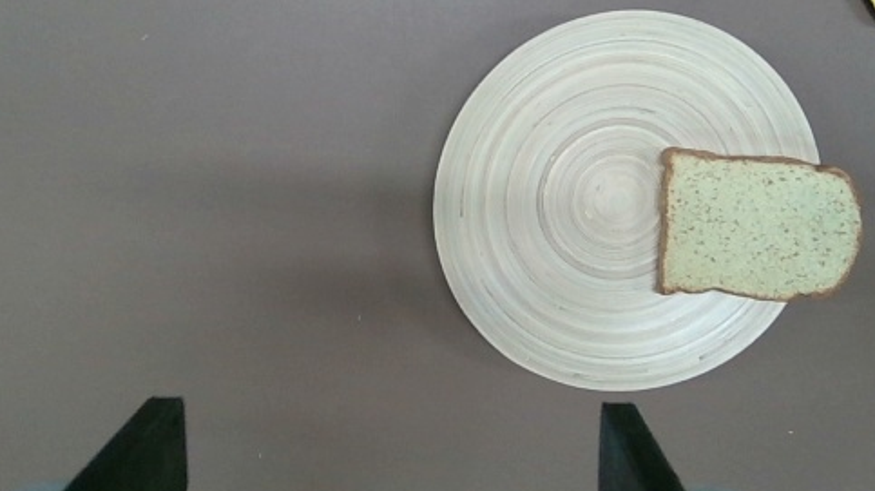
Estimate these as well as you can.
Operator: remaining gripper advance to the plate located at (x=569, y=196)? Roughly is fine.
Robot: 397 millimeters
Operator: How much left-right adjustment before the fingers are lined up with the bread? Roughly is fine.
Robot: 250 millimeters to the right
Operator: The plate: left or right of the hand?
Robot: right
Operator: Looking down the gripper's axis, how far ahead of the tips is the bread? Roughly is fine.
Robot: 363 millimeters
